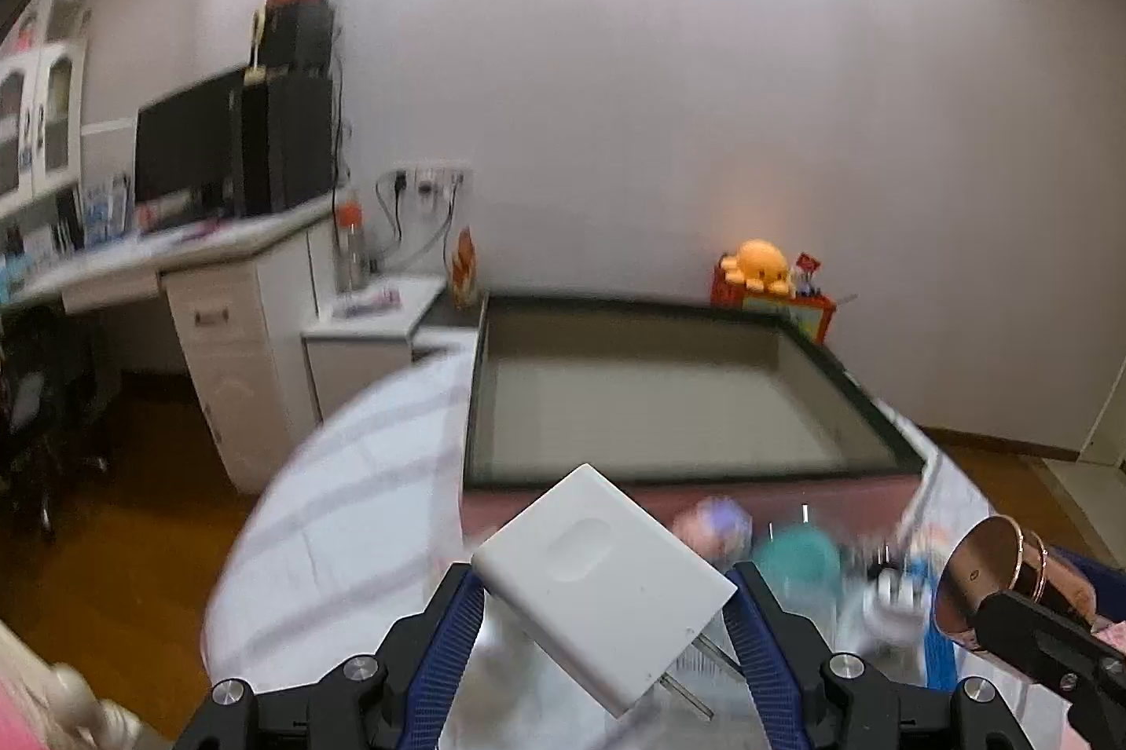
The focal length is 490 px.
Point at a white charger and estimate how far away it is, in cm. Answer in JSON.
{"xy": [599, 583], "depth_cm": 10.3}
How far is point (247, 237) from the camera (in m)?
0.74
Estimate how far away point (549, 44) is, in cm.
95.1
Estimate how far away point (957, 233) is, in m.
1.25
